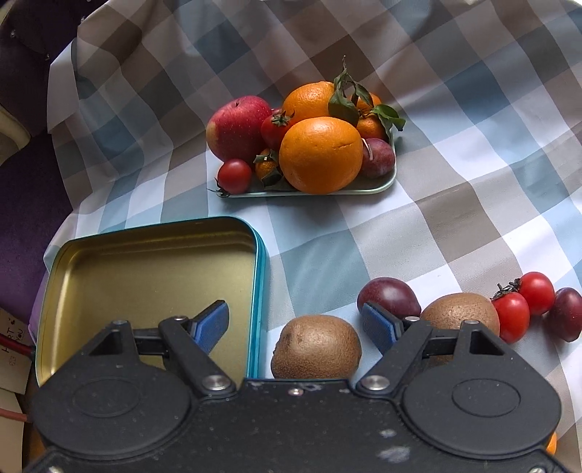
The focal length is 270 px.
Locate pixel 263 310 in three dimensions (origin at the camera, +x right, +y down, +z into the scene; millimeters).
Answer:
(-25, 52, 192)

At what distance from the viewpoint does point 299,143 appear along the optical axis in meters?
0.198

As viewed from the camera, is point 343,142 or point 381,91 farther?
point 381,91

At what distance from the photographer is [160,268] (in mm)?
251

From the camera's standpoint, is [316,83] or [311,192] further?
[316,83]

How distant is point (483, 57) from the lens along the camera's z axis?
0.207 meters

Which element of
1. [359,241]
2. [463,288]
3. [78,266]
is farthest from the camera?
[78,266]

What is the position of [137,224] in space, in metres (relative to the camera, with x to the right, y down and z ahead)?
(-0.201, -0.018, 0.299)

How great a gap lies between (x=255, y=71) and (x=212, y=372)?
1.236 ft

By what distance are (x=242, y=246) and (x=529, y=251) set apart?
0.262 meters

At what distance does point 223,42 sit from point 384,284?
369mm

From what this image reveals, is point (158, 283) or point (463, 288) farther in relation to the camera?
point (158, 283)

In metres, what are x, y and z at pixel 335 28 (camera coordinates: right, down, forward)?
(0.049, -0.270, 0.269)

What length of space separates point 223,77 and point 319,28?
0.152m

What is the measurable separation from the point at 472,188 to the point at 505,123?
0.113 metres

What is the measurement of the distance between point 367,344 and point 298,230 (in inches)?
4.48

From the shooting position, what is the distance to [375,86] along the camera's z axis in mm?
285

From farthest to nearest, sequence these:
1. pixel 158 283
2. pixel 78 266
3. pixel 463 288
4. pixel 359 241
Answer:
1. pixel 78 266
2. pixel 158 283
3. pixel 359 241
4. pixel 463 288

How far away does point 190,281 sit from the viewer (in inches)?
9.28

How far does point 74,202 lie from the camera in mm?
377

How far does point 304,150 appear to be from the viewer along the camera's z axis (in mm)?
196

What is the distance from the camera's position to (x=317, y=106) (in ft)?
0.759

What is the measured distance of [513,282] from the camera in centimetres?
16.8
